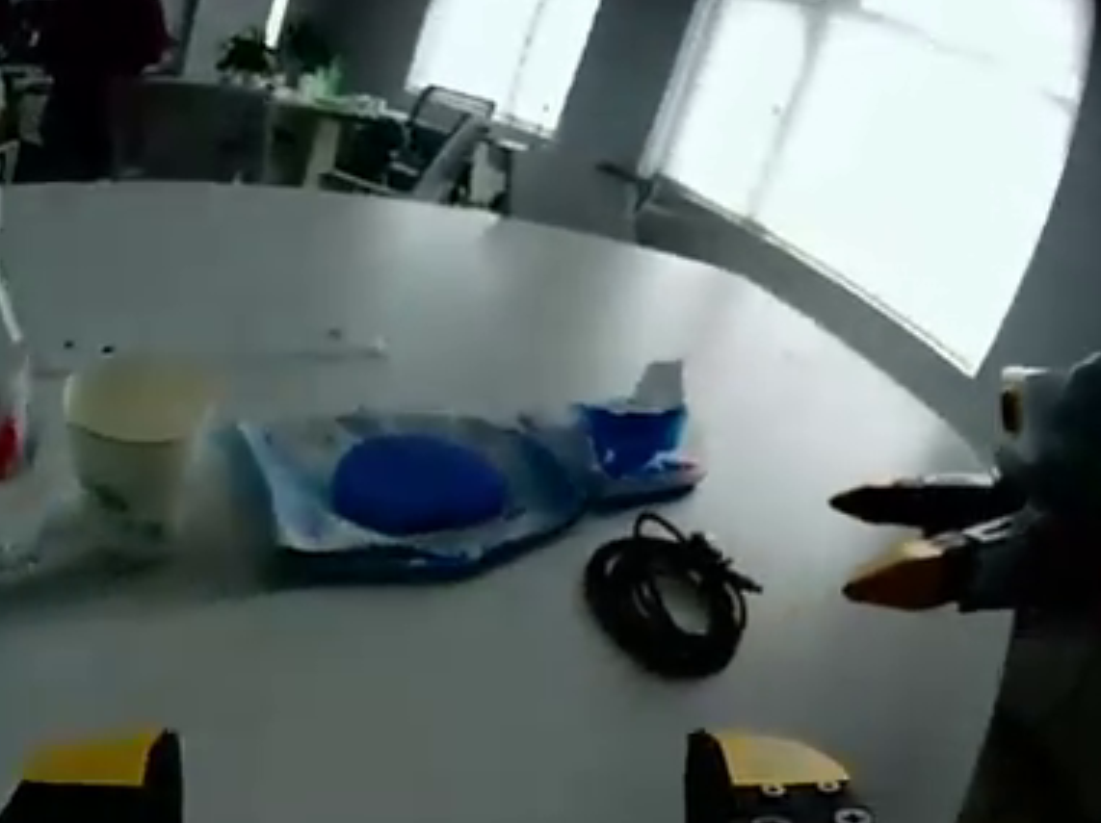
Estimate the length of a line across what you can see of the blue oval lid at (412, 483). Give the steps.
Real size ≈ 10.6 cm
Edge pixels: (330, 488), (503, 478)
Size in the image = √((503 - 330)² + (488 - 478)²) = 173 px
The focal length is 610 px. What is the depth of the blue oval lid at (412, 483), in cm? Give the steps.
Depth = focal length · real size / size in the image = 610 · 10.6 / 173 = 37.4 cm
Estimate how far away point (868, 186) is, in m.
1.82
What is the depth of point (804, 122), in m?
1.99
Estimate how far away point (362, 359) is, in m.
0.48
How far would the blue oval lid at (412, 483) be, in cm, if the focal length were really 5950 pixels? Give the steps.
Depth = focal length · real size / size in the image = 5950 · 10.6 / 173 = 364.6 cm
